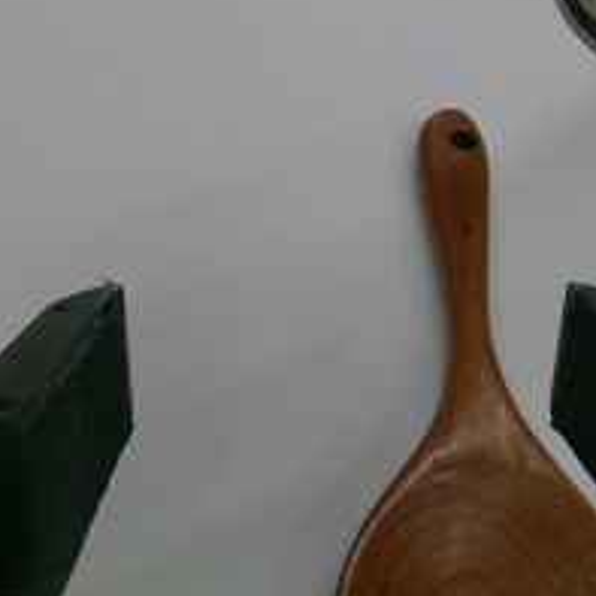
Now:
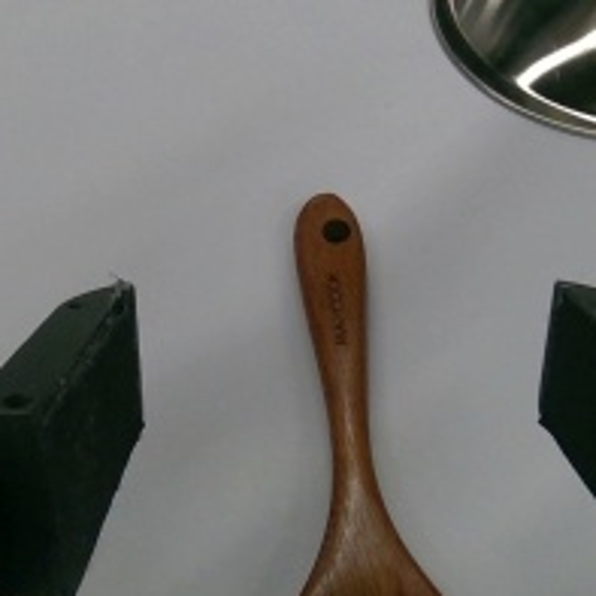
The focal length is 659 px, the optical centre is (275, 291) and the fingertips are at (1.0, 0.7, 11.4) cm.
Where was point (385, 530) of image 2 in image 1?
[506, 404]
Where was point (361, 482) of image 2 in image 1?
[483, 354]
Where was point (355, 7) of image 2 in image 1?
out of view
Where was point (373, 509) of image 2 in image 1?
[494, 382]
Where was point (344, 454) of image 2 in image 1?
[466, 329]
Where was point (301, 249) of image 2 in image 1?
[426, 151]
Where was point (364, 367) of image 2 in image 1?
[485, 261]
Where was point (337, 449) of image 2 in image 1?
[458, 325]
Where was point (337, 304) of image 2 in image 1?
[463, 200]
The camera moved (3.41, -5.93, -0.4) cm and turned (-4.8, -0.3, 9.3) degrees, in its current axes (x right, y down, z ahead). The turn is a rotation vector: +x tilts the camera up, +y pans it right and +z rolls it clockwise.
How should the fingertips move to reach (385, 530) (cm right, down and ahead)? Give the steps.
In image 1: (506, 404)
Lens distortion: small
Corrected for the turn = (506, 404) rotated by (4.8, 0.3, -9.3) degrees = (519, 310)
Disparity in y = 310 - 530 = -220 px
Pixels from centre = 310 - 291 = 19 px
Depth = (focal length * move down - pixels from centre * move ahead) / disparity = (659 * (-5.93) - 19 * (-0.4)) / (-220) = (-3907.87 - (-7.6)) / (-220) = -3900.27 / (-220) = 17.7 cm
Right of the camera = (x - centre x) * depth / focal length = (385 - 275) * 17.7 / 659 = 3.0 cm
Down from the camera = (y - centre y) * depth / focal length = (530 - 291) * 17.7 / 659 = 6.4 cm
From the fingertips = (right, down, depth) - fingertips = (3.0, 6.4, 17.7) - (1.0, 0.7, 11.4) = (2.0, 5.7, 6.3) cm
Between the fingers? no
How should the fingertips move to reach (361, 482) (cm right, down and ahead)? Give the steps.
In image 1: (483, 354)
Lens distortion: small
Corrected for the turn = (483, 354) rotated by (4.8, 0.3, -9.3) degrees = (489, 264)
Disparity in y = 264 - 482 = -218 px
Pixels from centre = 264 - 291 = -27 px
Depth = (focal length * move down - pixels from centre * move ahead) / disparity = (659 * (-5.93) - (-27) * (-0.4)) / (-218) = (-3907.87 - 10.8) / (-218) = -3918.67 / (-218) = 18.0 cm
Right of the camera = (x - centre x) * depth / focal length = (361 - 275) * 18.0 / 659 = 2.3 cm
Down from the camera = (y - centre y) * depth / focal length = (482 - 291) * 18.0 / 659 = 5.2 cm
From the fingertips = (right, down, depth) - fingertips = (2.3, 5.2, 18.0) - (1.0, 0.7, 11.4) = (1.3, 4.5, 6.6) cm
Between the fingers? no
